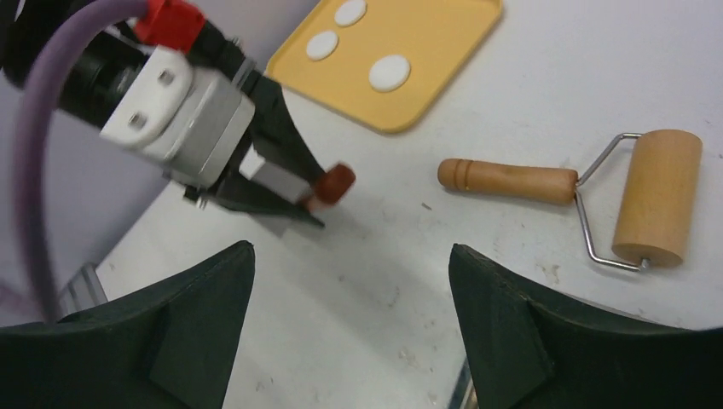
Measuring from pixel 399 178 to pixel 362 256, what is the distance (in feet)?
0.304

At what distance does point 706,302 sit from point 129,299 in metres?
0.327

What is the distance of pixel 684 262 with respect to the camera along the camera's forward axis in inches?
10.12

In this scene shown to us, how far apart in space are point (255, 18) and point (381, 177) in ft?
1.215

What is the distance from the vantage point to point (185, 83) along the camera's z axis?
13.8cm

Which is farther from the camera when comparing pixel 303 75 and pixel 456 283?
pixel 303 75

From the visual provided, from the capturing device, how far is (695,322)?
0.787 feet

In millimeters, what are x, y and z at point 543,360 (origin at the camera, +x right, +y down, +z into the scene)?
(39, 33, 77)

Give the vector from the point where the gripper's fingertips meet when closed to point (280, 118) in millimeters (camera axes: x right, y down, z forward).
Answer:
(-44, -69, 73)

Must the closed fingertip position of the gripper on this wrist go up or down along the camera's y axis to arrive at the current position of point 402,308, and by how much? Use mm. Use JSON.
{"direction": "down", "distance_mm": 75}

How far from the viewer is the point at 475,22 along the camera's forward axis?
0.444 meters

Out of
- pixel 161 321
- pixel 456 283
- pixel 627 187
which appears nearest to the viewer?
pixel 161 321

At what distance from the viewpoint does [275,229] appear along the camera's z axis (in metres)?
0.441

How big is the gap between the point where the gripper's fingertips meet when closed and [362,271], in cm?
22.1

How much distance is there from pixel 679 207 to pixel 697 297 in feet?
0.204

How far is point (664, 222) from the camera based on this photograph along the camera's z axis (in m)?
0.240

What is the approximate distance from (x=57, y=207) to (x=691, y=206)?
70.3 centimetres

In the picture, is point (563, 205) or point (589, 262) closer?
point (589, 262)

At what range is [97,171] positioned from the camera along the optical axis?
1.735 feet

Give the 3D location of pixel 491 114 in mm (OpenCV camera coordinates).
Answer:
(137, -92, 381)

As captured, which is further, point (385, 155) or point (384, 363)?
point (385, 155)

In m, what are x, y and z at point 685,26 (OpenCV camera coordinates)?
(0.297, -0.161, 0.334)

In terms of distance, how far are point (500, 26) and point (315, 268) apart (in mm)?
350

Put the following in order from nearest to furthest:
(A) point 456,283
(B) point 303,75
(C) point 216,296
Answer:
(C) point 216,296, (A) point 456,283, (B) point 303,75

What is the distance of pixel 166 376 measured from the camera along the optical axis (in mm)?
80

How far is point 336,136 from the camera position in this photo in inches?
18.35

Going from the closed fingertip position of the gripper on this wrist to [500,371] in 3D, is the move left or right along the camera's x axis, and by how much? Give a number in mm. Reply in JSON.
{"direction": "right", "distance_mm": 41}
